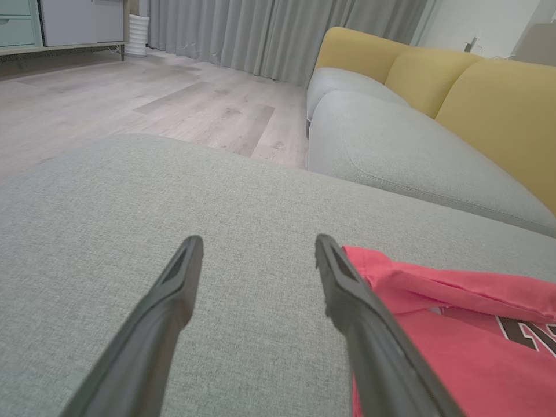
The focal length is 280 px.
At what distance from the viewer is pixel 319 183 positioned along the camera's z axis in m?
0.428

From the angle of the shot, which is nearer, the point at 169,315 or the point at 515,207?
the point at 169,315

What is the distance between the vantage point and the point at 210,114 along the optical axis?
178.7 cm

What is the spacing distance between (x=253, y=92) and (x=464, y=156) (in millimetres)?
2159

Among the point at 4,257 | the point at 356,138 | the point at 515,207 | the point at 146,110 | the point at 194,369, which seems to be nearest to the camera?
the point at 194,369

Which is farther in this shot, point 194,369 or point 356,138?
point 356,138

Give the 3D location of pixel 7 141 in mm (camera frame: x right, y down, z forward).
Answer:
(-1025, -257, 985)

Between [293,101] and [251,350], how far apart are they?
2.732 metres

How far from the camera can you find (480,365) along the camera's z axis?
207mm

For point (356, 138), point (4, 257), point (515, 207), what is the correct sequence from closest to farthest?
point (4, 257) → point (515, 207) → point (356, 138)

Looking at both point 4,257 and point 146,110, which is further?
point 146,110

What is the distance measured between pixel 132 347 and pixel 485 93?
1.535m

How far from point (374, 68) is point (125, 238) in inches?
110.80

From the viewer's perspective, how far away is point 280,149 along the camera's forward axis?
1.570 m

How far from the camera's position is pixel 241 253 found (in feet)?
0.824

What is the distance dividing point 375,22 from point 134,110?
2877 millimetres

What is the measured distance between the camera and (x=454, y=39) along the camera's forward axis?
2246 millimetres

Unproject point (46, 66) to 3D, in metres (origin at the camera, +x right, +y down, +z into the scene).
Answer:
(-1.616, -0.996, 1.855)

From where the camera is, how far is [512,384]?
0.198 meters

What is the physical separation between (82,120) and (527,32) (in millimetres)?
2254

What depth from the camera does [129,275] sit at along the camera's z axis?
0.679 ft

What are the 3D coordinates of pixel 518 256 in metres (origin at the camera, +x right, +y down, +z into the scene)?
(0.300, 0.061, 0.363)

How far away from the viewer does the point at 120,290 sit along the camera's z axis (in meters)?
0.195
